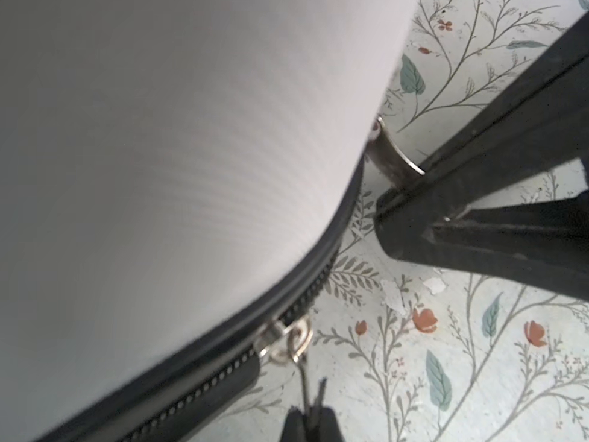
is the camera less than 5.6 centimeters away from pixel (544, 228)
no

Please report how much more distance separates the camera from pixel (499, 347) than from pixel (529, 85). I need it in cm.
10.0

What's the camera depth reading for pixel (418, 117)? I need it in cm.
25.2

